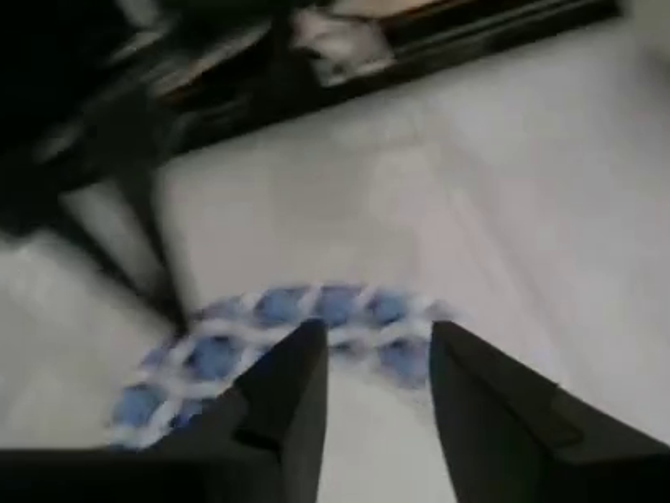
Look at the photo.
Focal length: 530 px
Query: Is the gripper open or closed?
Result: The gripper is open.
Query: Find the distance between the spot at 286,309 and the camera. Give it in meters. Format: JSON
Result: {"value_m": 0.258}
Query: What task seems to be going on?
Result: The gripper seems to be reaching for or handling the blue and white patterned item on the pale surface.
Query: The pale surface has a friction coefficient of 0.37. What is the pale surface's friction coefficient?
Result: The pale surface's friction coefficient is 0.37.
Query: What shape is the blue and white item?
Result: A curved, arc-like band
